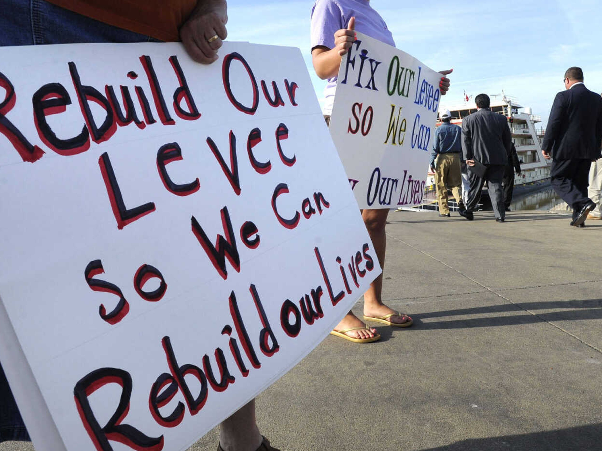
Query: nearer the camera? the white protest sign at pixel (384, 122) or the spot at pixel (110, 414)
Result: Pretty sure it's the spot at pixel (110, 414).
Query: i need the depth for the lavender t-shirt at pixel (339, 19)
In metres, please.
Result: I'd say 3.08 m.
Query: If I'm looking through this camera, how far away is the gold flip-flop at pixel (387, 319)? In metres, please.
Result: The gold flip-flop at pixel (387, 319) sits about 3.35 m away.
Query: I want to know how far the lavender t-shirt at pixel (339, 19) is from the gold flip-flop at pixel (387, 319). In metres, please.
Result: 1.32 m or so.
